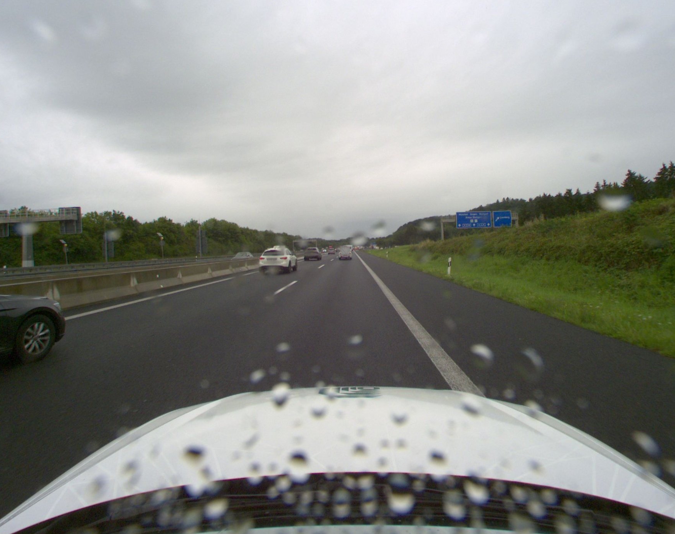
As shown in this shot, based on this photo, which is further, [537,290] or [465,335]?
[537,290]

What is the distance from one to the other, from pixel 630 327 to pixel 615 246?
7660mm

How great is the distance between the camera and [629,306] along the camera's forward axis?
25.7 ft

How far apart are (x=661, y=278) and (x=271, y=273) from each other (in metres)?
19.2

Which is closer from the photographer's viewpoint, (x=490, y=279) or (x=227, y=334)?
(x=227, y=334)

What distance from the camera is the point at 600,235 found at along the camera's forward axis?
14.1 meters

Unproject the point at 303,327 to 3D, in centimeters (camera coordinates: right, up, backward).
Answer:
(-65, -115, -739)

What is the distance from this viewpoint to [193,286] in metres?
16.2

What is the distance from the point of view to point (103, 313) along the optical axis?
9.48 m

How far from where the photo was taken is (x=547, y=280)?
1380cm

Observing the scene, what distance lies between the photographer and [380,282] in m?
16.7

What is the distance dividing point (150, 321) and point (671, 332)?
32.1 ft

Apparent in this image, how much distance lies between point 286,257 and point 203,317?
46.9 ft

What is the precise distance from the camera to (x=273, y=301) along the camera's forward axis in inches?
440

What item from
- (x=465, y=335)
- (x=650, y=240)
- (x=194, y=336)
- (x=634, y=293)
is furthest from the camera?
(x=650, y=240)

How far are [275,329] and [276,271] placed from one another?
53.8 feet

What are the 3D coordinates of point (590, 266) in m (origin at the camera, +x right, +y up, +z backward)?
(9.06, 0.04, -13.26)

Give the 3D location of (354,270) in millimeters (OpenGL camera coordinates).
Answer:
(1219, -186, -26265)

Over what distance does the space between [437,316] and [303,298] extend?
192 inches

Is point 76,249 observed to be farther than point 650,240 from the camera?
Yes

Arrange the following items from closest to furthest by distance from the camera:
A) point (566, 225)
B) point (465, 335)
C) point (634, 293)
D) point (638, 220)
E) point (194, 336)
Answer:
point (465, 335) → point (194, 336) → point (634, 293) → point (638, 220) → point (566, 225)

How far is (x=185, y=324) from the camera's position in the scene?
795 centimetres

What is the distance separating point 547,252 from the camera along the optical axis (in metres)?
17.0
